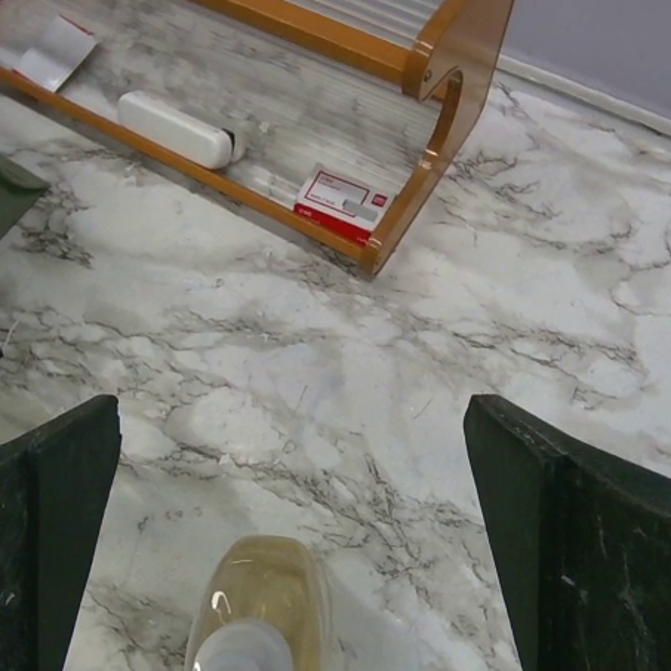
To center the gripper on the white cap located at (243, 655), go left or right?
I'd say left.

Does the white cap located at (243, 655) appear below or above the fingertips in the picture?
The white cap located at (243, 655) appears below the fingertips in the picture.

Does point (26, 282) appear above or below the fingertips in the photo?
Point (26, 282) appears above the fingertips in the photo.

